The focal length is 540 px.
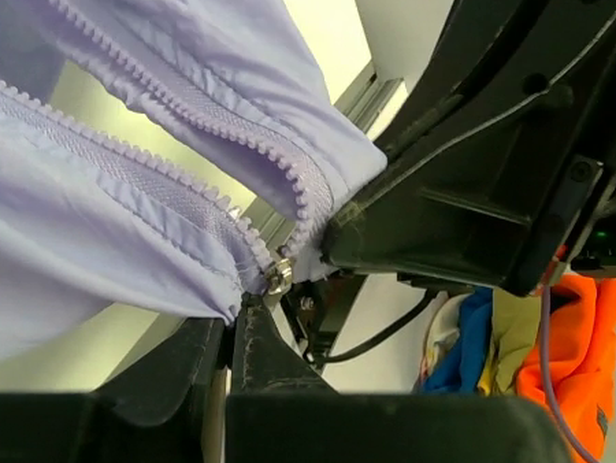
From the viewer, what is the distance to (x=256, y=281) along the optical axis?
134 millimetres

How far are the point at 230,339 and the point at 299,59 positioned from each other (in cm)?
7.6

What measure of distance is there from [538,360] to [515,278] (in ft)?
1.670

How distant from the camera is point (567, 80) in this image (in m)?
0.173

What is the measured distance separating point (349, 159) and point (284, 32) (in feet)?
0.130

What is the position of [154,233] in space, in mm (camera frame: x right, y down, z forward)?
(-38, 1, 131)

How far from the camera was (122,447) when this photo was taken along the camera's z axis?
0.042 metres

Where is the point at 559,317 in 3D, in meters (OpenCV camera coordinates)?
(0.297, 0.102, 0.667)

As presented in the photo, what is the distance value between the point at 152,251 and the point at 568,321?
635mm

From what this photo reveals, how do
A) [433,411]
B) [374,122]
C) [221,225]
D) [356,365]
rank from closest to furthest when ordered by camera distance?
[433,411] → [221,225] → [356,365] → [374,122]

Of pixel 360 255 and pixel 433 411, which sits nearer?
pixel 433 411

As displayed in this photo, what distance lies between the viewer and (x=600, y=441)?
744 mm

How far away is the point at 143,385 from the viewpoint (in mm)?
80

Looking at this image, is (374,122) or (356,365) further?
(374,122)

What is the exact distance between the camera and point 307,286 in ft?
1.479

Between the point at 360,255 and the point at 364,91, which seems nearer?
the point at 360,255

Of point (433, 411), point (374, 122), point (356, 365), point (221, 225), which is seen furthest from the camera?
point (374, 122)

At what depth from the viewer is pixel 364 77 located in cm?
60.9

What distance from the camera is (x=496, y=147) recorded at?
177mm

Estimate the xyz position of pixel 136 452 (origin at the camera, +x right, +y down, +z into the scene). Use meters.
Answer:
(-0.015, 0.019, 0.044)

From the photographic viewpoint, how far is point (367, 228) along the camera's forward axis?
0.146m

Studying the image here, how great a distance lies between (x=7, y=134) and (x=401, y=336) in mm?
570
